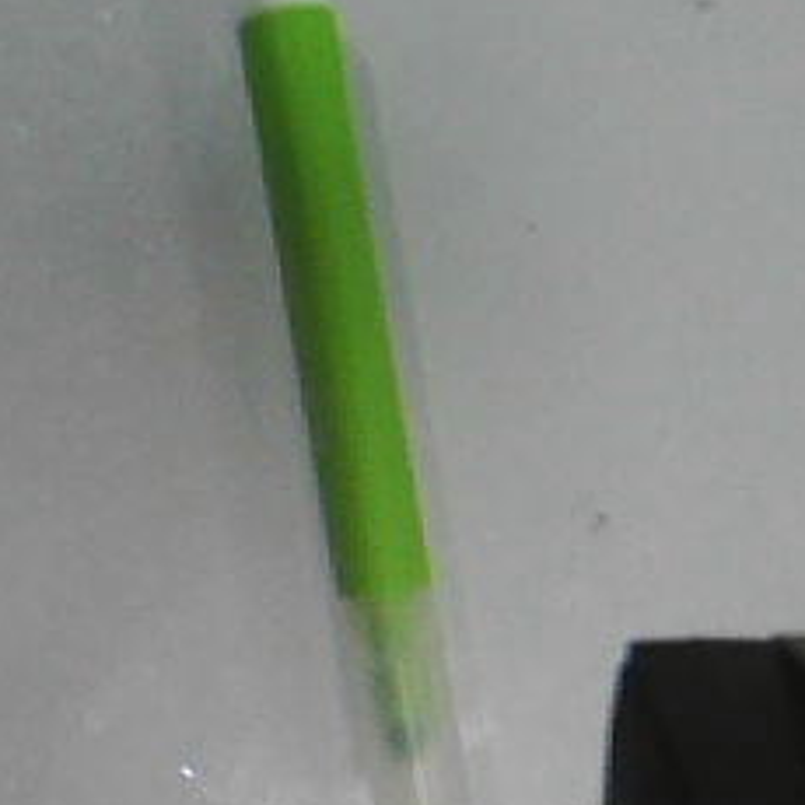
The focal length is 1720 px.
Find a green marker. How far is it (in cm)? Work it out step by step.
Location: (295, 54)
Edges: (306, 398), (399, 382)
Apparent size = sqrt((399 - 306)^2 + (398 - 382)^2) = 94 px
Real size ≈ 1.5 cm
Distance = focal length * real size / apparent size = 1720 * 1.5 / 94 = 27.4 cm
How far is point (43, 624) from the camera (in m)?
0.28
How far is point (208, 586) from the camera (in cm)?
28.2
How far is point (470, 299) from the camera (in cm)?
28.2
